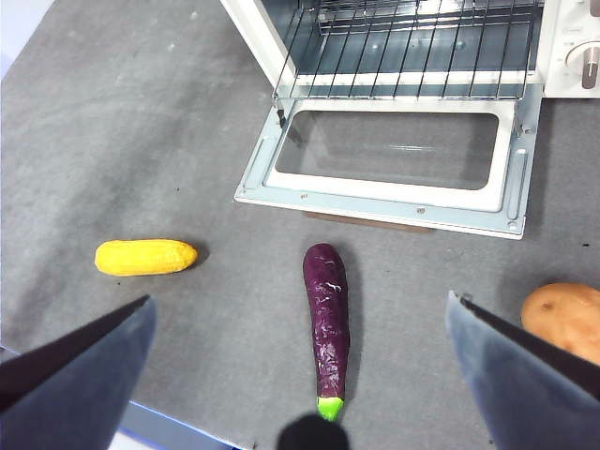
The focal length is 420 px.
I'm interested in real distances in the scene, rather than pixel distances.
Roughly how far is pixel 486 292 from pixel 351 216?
5.51 inches

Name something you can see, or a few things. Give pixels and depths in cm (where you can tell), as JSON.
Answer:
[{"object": "eggplant", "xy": [327, 323]}, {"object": "corn", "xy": [145, 256], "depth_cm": 48.1}, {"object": "brown potato", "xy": [562, 322], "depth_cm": 30.4}]

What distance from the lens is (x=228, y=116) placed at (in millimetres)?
585

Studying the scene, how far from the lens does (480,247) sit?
15.65 inches

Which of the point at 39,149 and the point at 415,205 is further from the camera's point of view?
the point at 39,149

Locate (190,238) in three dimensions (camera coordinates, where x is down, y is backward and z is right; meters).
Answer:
(0.018, -0.519, -0.143)

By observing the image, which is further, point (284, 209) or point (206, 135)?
point (206, 135)

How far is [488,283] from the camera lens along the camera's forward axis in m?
0.382

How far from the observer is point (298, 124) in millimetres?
532

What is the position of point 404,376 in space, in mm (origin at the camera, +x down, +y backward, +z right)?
(30, -84, 19)

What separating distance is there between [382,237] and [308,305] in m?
0.102

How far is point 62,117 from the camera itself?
2.357 ft

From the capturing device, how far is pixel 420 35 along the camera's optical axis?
1.605 feet

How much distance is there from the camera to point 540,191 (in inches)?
15.76

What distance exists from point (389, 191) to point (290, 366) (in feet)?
0.640

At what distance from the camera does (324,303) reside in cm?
38.1

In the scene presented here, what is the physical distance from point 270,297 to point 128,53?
53.5cm

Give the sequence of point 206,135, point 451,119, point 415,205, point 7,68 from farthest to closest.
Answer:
point 7,68 > point 206,135 > point 451,119 > point 415,205
